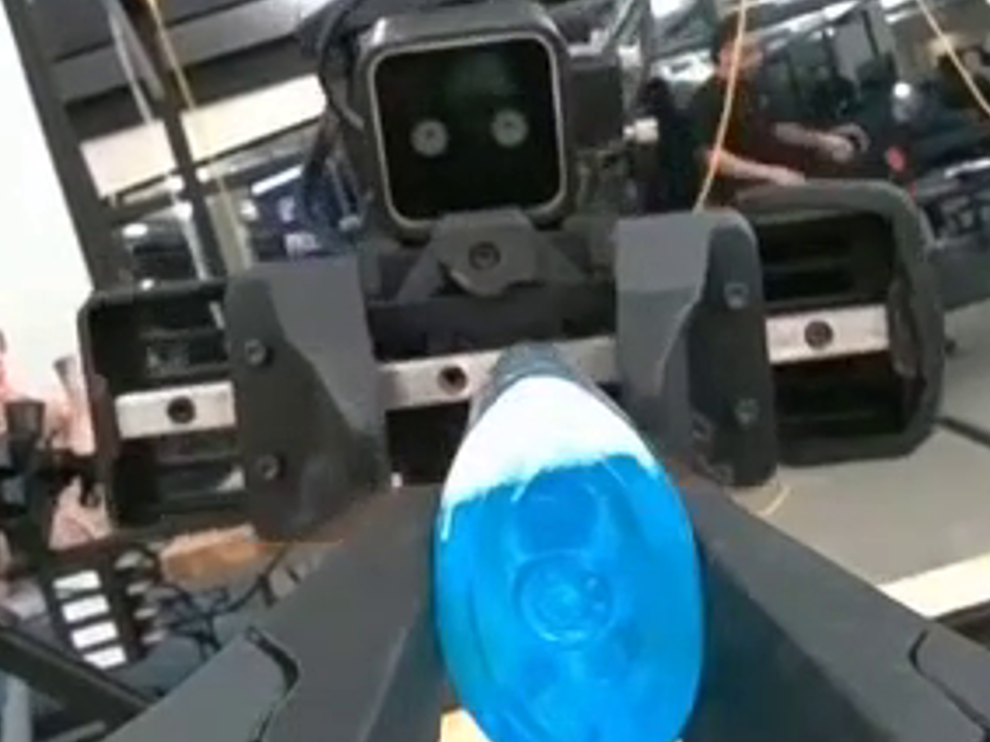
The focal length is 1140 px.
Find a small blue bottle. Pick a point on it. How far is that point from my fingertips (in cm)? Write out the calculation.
Where the fingertips would meet: pixel (572, 544), depth ~ 10.9 cm
Small blue bottle: pixel (564, 558), depth ~ 8.6 cm
Forward = object depth - fingertip depth = 8.6 - 10.9 = -2.3 cm
Right of the fingertips ~ -0.3 cm
Down from the fingertips ~ -0.3 cm
Total distance = sqrt(forward**2 + right**2 + down**2) = sqrt((-2.3)**2 + (-0.3)**2 + (-0.3)**2) = 2.3 cm
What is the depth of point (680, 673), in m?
0.085
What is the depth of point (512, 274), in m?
0.252
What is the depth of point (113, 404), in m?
0.252
